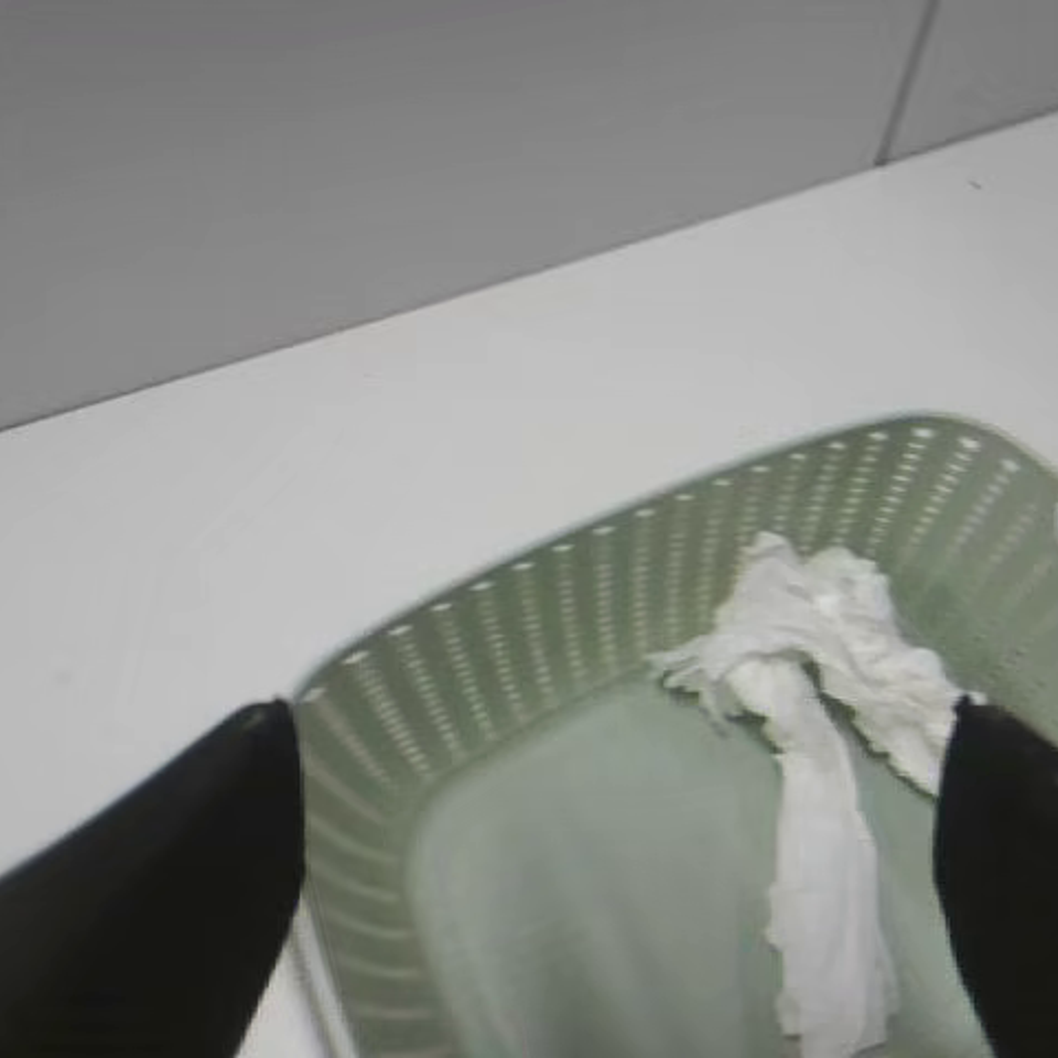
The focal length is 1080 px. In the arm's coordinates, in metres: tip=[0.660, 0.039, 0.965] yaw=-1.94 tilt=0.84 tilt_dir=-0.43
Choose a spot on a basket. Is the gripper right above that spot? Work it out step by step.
Basket: at (541, 843)
Going straight down, the gripper lands at: (552, 955)
Gap right in the image: about -0.004 m
Gap up in the image: about 0.030 m
Image right, in the arm's axes = (cos(yaw), sin(yaw)) = (cos(-1.94), sin(-1.94)) = (-0.361, -0.933)
Image up, in the arm's axes = (-sin(yaw), cos(yaw)) = (0.933, -0.361)
Move = gap right * image right + gap up * image up = -0.004 * (-0.361, -0.933) + 0.030 * (0.933, -0.361) = (0.029, -0.007) m
Target = tip + move = (0.660, 0.039) + (0.029, -0.007) = (0.689, 0.032) m
Length of the move = sqrt(0.029^2 + (-0.007)^2) = 0.030 m
Lined up (within 0.02 m)? 0.030 >= 0.02, so no
